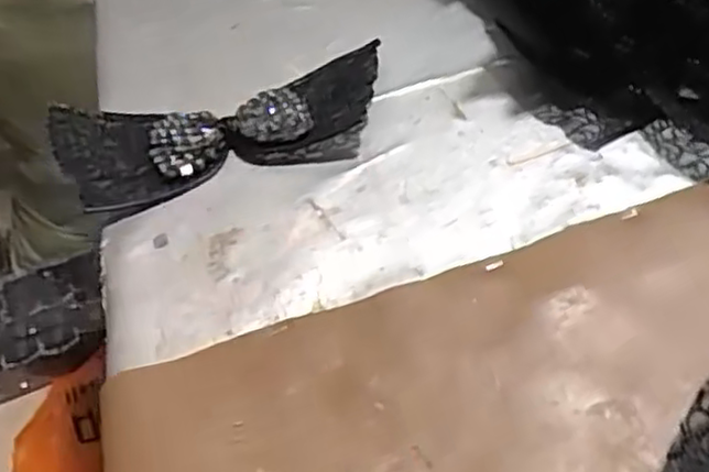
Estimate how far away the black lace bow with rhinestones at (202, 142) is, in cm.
45.6
